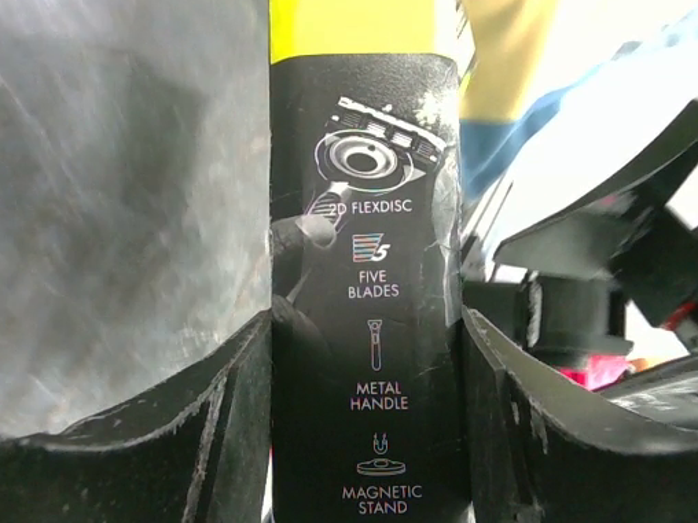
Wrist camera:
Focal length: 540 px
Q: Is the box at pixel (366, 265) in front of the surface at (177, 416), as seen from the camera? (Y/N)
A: N
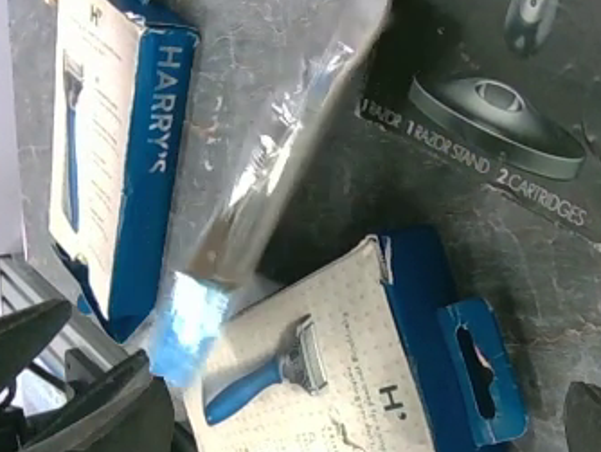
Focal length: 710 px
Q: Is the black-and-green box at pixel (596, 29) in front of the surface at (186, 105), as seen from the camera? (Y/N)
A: Y
